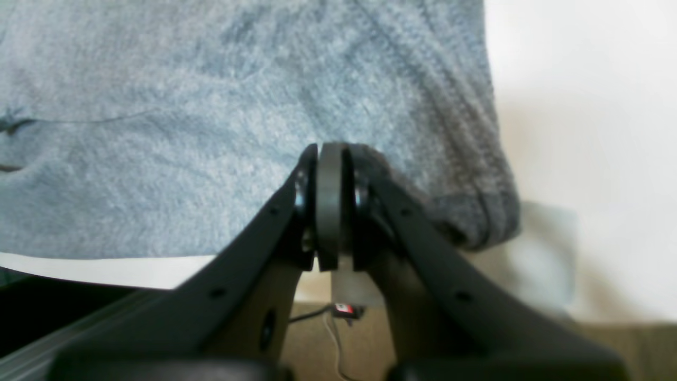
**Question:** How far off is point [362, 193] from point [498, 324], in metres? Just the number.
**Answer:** 0.052

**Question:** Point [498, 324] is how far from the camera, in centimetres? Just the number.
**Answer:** 5.0

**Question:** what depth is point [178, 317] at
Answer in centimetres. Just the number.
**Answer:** 5.1

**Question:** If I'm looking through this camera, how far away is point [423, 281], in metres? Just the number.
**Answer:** 0.060

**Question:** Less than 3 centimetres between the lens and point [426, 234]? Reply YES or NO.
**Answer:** NO

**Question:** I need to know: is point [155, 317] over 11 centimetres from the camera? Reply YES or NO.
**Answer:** NO

